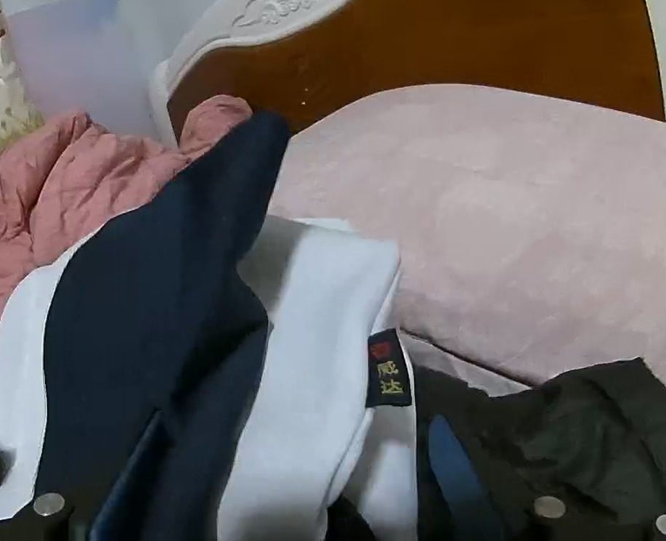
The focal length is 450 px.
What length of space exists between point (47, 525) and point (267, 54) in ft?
3.273

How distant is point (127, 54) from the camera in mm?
1257

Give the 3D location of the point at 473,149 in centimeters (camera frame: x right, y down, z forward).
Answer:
(11.3, -9.7, 33.9)

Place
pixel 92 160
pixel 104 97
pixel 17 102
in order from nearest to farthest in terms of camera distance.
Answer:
pixel 92 160, pixel 17 102, pixel 104 97

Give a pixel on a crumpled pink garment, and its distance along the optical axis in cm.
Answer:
[48,216], 71.6 cm

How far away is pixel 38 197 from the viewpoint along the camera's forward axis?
0.823m

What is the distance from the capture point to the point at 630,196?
0.230m

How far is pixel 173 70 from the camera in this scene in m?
1.226

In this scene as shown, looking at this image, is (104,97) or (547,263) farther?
(104,97)

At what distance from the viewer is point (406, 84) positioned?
71.4 centimetres

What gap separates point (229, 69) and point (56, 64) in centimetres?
63.5

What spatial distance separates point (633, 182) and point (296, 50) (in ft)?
2.514

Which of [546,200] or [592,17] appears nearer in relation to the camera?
[546,200]

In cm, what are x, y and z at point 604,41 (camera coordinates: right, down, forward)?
(38.2, -32.3, 48.0)

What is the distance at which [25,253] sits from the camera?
2.626ft

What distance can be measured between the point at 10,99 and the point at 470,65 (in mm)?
1245

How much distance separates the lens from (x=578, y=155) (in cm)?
28.3

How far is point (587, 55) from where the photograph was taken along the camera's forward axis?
506 mm

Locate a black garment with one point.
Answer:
(608, 433)

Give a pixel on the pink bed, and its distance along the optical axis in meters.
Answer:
(557, 245), 0.223 meters
